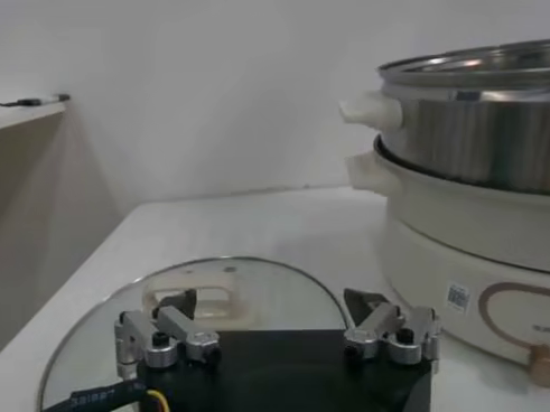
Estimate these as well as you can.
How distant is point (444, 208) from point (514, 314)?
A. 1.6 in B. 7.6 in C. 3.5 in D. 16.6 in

C

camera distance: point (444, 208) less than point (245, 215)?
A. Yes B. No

A

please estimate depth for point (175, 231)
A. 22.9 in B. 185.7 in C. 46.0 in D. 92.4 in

A

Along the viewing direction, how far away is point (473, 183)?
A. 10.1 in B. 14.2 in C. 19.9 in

A

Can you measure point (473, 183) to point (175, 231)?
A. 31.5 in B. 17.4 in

B

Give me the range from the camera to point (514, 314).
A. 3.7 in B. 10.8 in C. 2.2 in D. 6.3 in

B

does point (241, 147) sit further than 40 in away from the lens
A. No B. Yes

A

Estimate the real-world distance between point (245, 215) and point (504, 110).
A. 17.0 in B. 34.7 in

A

